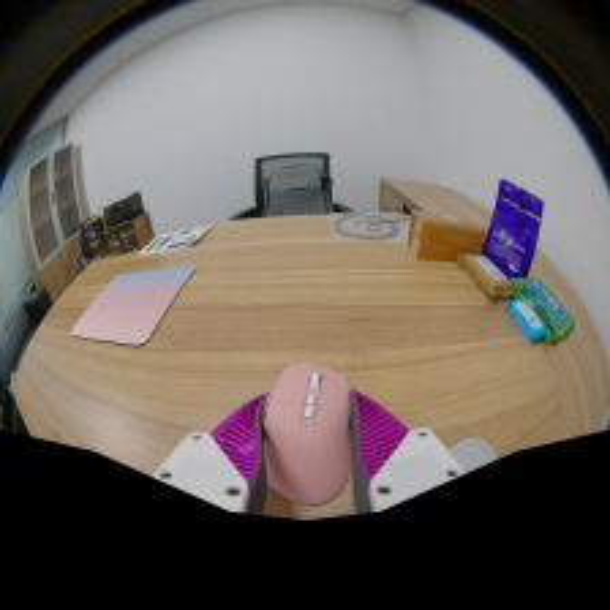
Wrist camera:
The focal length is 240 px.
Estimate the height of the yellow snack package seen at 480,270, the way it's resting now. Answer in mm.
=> 33
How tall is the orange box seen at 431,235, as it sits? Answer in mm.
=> 79
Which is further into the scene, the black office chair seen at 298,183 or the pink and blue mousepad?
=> black office chair
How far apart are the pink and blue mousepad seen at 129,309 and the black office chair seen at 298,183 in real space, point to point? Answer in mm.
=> 1010
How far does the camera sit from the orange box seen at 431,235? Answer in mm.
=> 369
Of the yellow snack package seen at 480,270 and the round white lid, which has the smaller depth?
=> round white lid
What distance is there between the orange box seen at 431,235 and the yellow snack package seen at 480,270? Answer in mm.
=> 110
